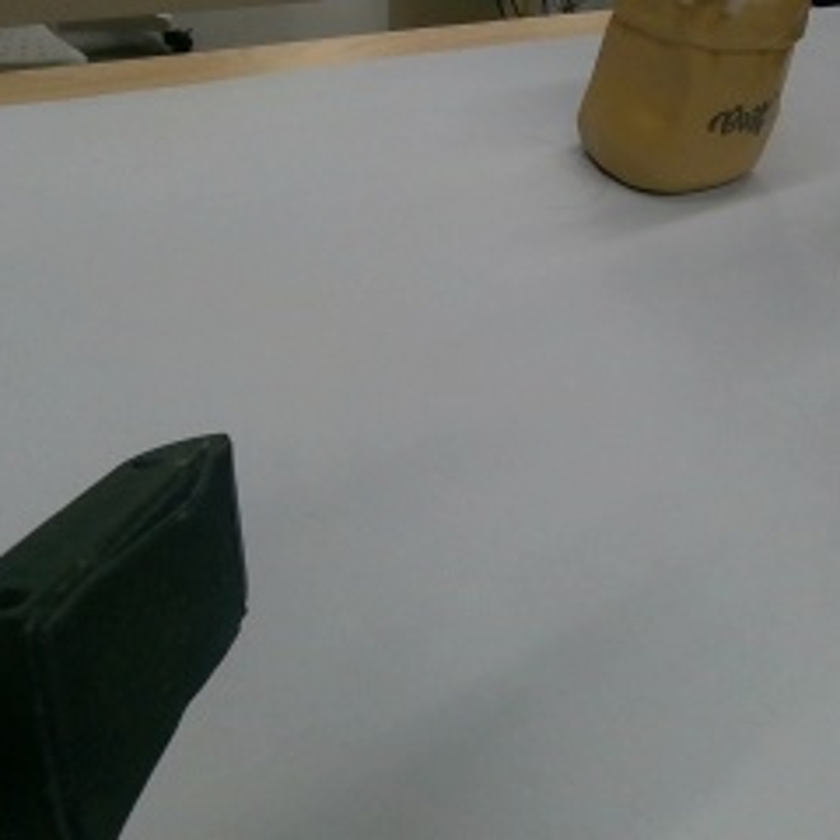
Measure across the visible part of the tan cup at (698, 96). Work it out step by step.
True size ≈ 7.8 cm
Opposite edges: (586, 96), (778, 96)
Apparent size = 778 - 586 = 192 px
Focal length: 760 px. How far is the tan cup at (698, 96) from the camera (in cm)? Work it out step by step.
Depth = focal length · true size / apparent size = 760 · 7.8 / 192 = 30.9 cm
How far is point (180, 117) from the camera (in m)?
0.330
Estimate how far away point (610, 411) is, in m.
0.222
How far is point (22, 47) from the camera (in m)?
1.550
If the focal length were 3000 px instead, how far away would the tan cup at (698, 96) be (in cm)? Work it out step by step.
Depth = focal length · true size / apparent size = 3000 · 7.8 / 192 = 121.9 cm
